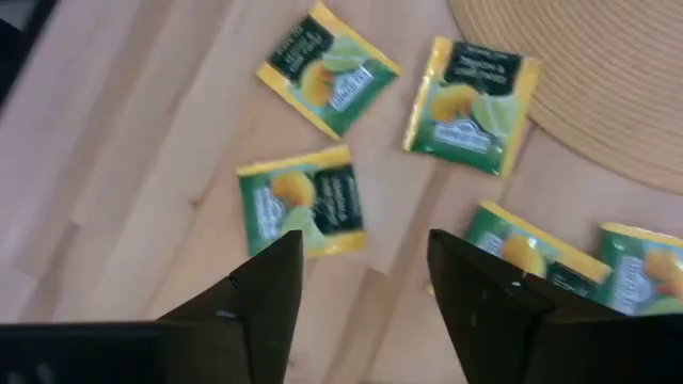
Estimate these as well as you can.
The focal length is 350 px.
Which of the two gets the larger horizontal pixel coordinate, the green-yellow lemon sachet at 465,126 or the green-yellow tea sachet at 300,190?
the green-yellow lemon sachet

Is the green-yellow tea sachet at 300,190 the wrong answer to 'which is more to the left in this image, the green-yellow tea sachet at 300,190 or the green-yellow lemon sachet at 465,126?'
no

